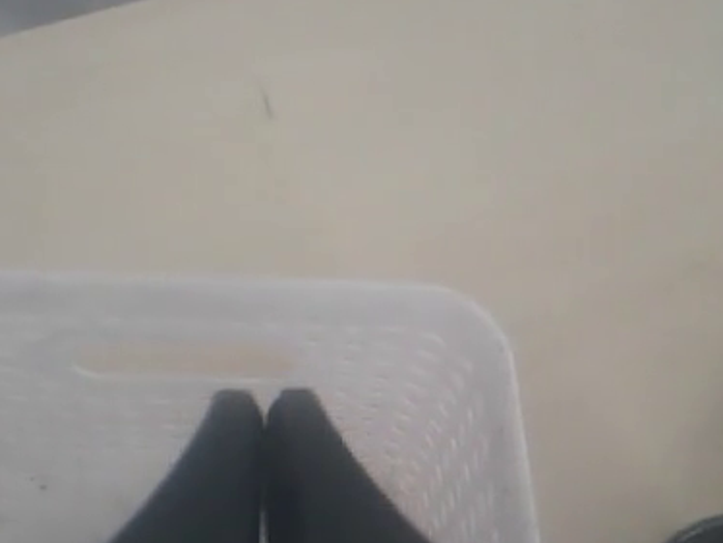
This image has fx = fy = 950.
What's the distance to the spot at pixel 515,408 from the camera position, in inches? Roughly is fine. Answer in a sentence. It's about 8 in away.
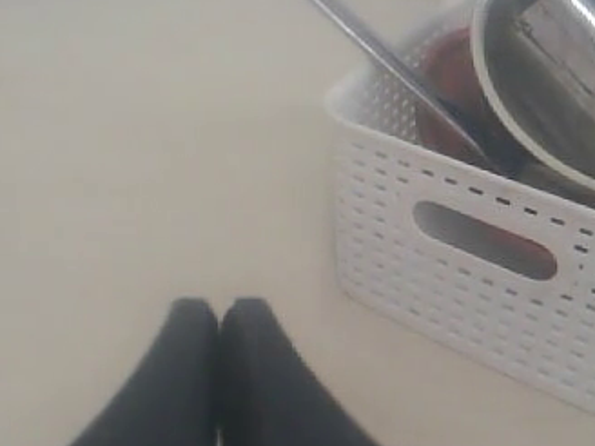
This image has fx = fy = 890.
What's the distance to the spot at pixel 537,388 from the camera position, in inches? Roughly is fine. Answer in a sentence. It's about 15 in away.
